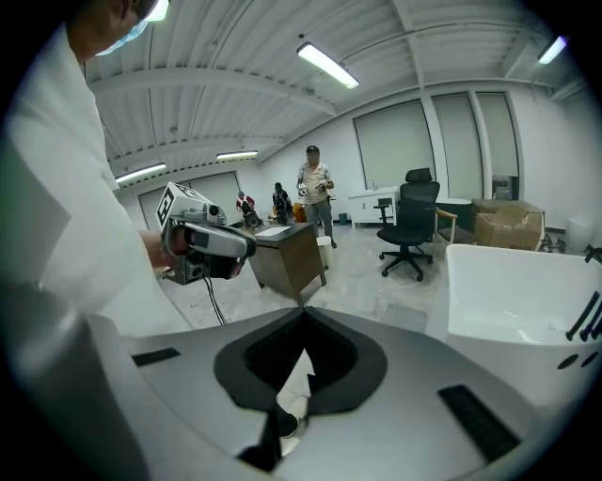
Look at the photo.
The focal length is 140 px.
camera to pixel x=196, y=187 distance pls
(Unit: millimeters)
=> Approximately 4011 millimeters.
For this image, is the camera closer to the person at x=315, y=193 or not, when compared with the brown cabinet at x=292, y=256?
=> No.
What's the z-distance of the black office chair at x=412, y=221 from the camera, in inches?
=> Approximately 56.9 inches.
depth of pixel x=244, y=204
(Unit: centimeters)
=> Approximately 372.9 centimeters.
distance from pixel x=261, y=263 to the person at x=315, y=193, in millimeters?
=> Approximately 1325 millimeters.
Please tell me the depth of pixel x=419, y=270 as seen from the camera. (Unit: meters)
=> Approximately 1.217 meters.
